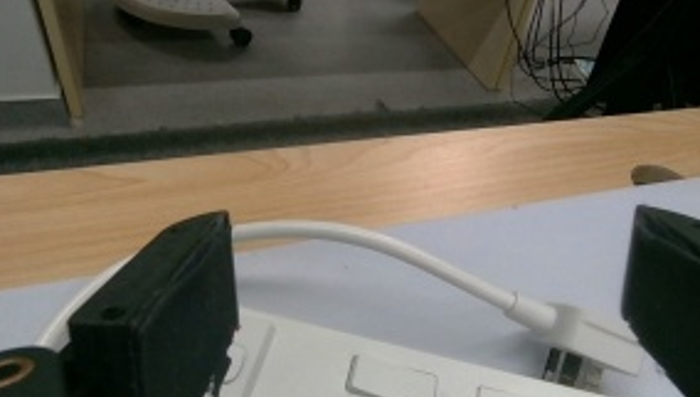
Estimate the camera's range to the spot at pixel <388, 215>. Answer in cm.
Close to 30.6cm.
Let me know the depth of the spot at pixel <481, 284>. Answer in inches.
Looks like 7.9in.
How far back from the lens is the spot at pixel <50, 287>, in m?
Roughly 0.218m from the viewpoint.
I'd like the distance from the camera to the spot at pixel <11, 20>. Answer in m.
Depth: 1.090m.
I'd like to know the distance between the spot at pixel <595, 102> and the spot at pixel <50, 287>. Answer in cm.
Looks like 142.5cm.
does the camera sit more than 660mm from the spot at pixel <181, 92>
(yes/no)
yes
